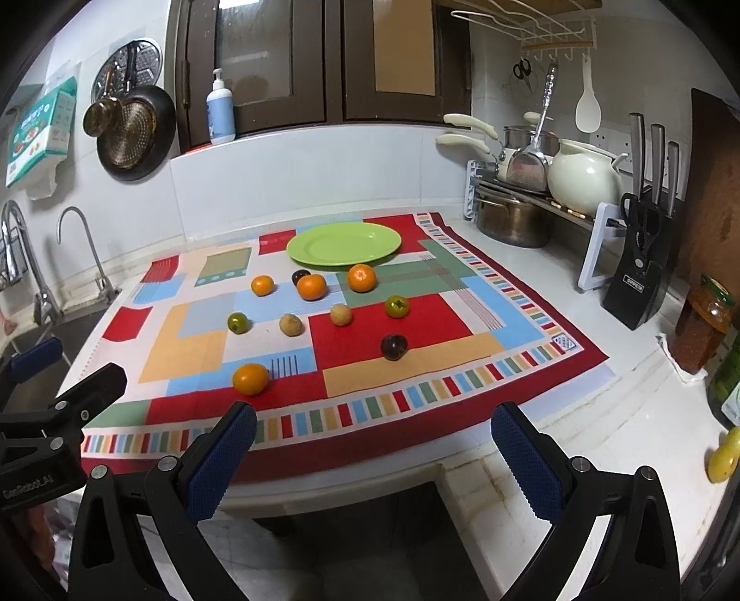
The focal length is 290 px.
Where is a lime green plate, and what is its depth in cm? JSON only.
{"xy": [332, 245], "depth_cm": 55.8}
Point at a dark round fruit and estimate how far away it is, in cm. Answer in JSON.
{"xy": [394, 345], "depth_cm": 29.3}
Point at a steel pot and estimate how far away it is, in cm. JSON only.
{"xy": [512, 222], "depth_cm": 54.7}
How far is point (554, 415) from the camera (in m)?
0.229
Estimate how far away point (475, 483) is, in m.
0.186
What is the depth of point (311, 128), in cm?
50.9
